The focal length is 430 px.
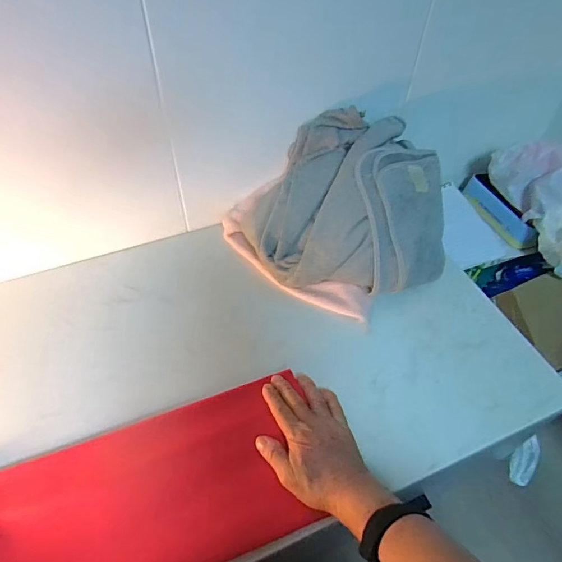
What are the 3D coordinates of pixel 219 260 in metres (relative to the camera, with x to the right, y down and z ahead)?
(-0.100, -0.033, 0.697)

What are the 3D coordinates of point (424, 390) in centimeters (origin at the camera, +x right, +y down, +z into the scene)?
(19.2, 14.7, 57.5)

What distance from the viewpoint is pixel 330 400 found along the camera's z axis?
547mm

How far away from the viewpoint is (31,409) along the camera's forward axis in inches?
21.21

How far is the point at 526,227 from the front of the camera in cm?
79.9

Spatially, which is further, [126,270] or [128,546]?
[126,270]

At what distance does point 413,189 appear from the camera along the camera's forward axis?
2.098 feet

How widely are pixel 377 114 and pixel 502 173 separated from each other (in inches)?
10.95

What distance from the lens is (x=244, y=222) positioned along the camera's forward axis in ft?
2.317

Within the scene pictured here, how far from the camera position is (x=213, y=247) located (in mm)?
715

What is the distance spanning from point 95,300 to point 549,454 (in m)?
1.016

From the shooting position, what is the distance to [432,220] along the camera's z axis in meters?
0.654

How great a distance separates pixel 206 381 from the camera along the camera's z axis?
0.568m

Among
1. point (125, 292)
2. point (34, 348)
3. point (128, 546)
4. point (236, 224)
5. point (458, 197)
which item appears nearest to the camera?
point (128, 546)

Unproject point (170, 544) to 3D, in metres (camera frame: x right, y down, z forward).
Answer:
(-0.119, 0.286, 0.466)

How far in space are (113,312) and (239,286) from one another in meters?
0.186

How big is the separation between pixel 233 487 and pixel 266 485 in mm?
38

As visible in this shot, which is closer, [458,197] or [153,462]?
[153,462]

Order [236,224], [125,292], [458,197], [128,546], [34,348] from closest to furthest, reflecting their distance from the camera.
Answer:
1. [128,546]
2. [34,348]
3. [125,292]
4. [236,224]
5. [458,197]

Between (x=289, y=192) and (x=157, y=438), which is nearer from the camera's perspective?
(x=157, y=438)

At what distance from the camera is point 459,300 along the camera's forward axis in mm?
655

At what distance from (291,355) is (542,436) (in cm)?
75.1

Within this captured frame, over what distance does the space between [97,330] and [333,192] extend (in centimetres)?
39.6
